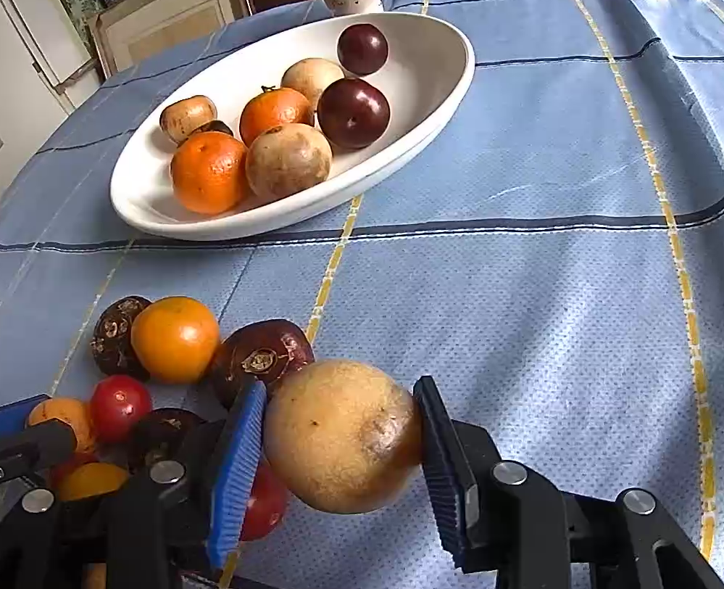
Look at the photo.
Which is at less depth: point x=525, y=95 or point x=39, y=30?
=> Point x=525, y=95
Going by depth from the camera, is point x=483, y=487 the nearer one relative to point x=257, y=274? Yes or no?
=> Yes
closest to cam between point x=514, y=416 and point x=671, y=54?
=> Point x=514, y=416
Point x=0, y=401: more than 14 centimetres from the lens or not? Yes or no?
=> Yes
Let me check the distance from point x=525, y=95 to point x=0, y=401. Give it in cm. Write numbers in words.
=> Forty-one centimetres
